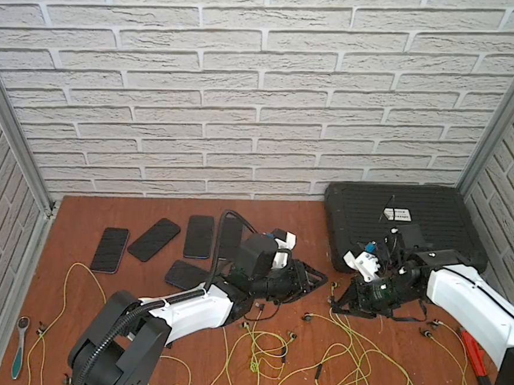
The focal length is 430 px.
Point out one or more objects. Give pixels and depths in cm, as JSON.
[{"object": "green earphone cable", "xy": [257, 353], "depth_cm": 93.0}, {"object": "dark phone near case", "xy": [230, 229], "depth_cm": 118.6}]
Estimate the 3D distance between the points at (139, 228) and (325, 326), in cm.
56.4
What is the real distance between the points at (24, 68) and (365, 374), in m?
1.011
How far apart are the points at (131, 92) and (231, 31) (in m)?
0.277
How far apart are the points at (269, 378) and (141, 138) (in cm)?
67.2
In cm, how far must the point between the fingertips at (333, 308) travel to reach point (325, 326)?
12.6
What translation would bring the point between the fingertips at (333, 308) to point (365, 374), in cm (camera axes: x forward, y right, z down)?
3.8, 7.6, 14.6
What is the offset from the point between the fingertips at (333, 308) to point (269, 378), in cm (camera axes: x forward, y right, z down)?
2.7, -13.0, 15.1
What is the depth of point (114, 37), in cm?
90.2
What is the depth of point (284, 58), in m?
0.936
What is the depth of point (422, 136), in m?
1.099
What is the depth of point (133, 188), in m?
1.227
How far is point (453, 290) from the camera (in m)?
0.594
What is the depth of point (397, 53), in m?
0.928
